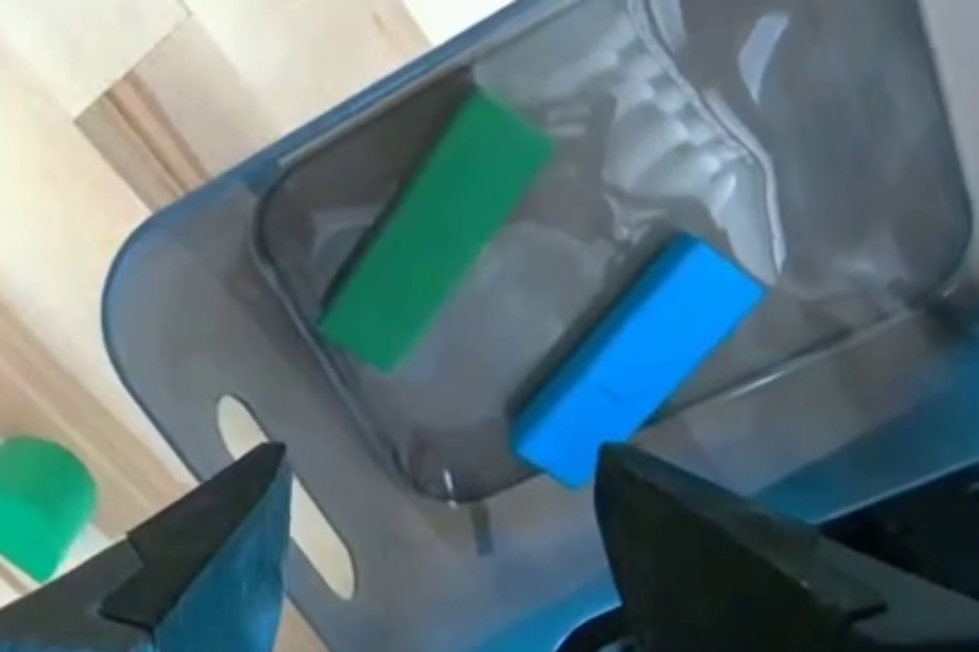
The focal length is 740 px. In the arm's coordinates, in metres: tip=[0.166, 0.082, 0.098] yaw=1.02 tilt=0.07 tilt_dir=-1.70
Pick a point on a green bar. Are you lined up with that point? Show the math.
Green bar: at (427, 225)
Going straight down, the gripper lands at: (443, 291)
Offset right in the image: about -0.004 m
Offset up in the image: about 0.018 m
Image right, in the arm's axes = (cos(yaw), sin(yaw)) = (cos(1.02), sin(1.02)) = (0.523, 0.852)
Image up, in the arm's axes = (-sin(yaw), cos(yaw)) = (-0.852, 0.523)
Move = offset right * image right + offset up * image up = -0.004 * (0.523, 0.852) + 0.018 * (-0.852, 0.523) = (-0.017, 0.006) m
New position = tip + move = (0.166, 0.082) + (-0.017, 0.006) = (0.149, 0.088) m
Distance to move = sqrt((-0.017)^2 + 0.006^2) = 0.018 m
Lined up (within 0.02 m)? 0.018 < 0.02, so yes
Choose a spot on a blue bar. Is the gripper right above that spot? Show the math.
Blue bar: at (633, 358)
Going straight down, the gripper lands at: (443, 291)
Offset right in the image: about 0.052 m
Offset up in the image: about -0.017 m
Image right, in the arm's axes = (cos(yaw), sin(yaw)) = (cos(1.02), sin(1.02)) = (0.523, 0.852)
Image up, in the arm's axes = (-sin(yaw), cos(yaw)) = (-0.852, 0.523)
Move = offset right * image right + offset up * image up = 0.052 * (0.523, 0.852) + (-0.017) * (-0.852, 0.523) = (0.042, 0.035) m
New position = tip + move = (0.166, 0.082) + (0.042, 0.035) = (0.208, 0.117) m
Distance to move = sqrt(0.042^2 + 0.035^2) = 0.055 m
Lined up (within 0.02 m)? 0.055 >= 0.02, so no
